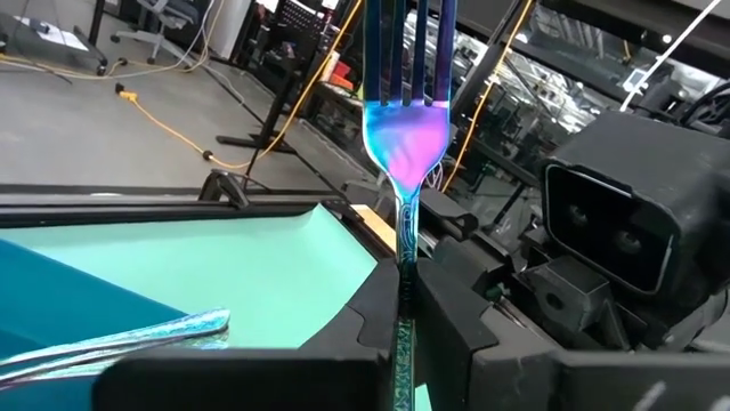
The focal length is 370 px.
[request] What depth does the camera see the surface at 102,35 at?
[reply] Somewhere near 3.28m.
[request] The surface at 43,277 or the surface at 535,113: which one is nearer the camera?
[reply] The surface at 43,277 is in front.
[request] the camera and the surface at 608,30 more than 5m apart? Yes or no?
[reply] No
